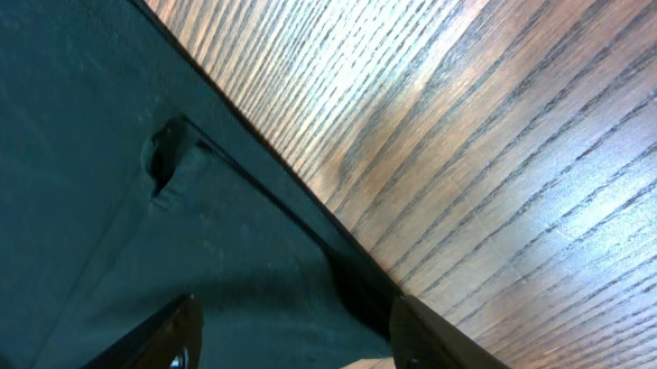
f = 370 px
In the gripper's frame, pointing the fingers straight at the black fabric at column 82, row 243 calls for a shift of 140 millimetres to the left and 65 millimetres down.
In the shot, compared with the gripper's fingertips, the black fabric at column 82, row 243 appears higher.
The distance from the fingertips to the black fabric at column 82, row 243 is 198 millimetres.
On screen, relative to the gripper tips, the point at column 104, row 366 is lower.
